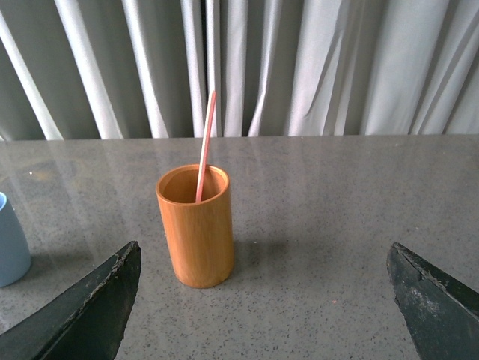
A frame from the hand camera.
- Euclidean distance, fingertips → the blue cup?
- approx. 40.0 centimeters
